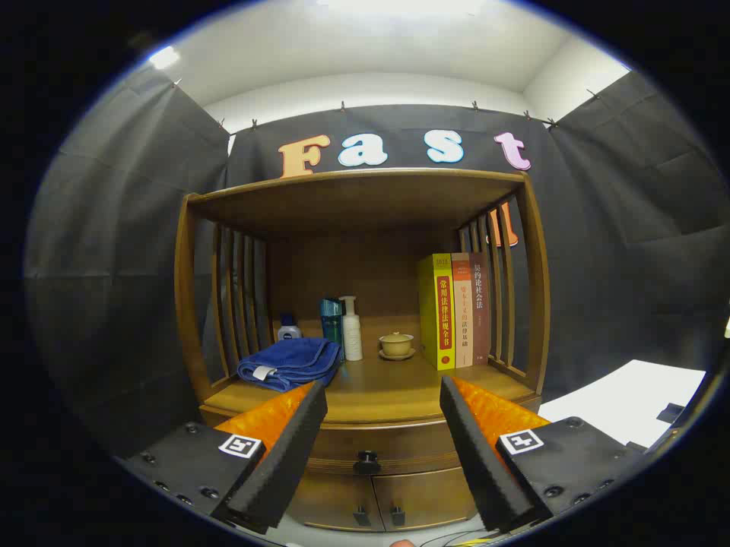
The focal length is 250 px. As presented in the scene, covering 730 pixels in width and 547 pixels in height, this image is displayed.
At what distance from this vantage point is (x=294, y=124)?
82.2 cm

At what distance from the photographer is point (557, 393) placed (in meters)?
0.667

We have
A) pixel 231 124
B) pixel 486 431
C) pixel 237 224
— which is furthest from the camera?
pixel 231 124

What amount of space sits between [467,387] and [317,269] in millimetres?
608

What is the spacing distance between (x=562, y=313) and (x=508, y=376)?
57.6 cm

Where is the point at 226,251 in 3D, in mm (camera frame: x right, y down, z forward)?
(-302, -56, 481)

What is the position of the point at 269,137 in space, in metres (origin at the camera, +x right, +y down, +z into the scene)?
(-0.403, -0.644, 0.825)

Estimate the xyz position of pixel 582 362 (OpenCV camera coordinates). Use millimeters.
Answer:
(889, 413, 667)

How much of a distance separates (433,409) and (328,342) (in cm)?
26.6

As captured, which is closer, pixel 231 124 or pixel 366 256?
pixel 366 256

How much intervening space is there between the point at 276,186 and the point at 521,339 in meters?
0.862

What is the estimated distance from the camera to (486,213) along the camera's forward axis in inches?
19.35

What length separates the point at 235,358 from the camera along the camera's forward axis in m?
0.444

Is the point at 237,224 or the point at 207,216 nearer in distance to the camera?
the point at 207,216

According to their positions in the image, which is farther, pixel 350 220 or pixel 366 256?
pixel 366 256

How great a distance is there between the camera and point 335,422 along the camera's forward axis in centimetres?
28.8

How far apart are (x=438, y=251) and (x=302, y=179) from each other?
17.89 inches

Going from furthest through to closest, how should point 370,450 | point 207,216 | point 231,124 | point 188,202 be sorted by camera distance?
point 231,124
point 207,216
point 188,202
point 370,450

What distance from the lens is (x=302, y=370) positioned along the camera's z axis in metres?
0.401

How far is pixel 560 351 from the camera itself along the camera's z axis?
0.686 m

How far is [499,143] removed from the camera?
75.8 cm

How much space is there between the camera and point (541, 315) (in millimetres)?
288

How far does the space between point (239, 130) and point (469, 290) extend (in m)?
1.195
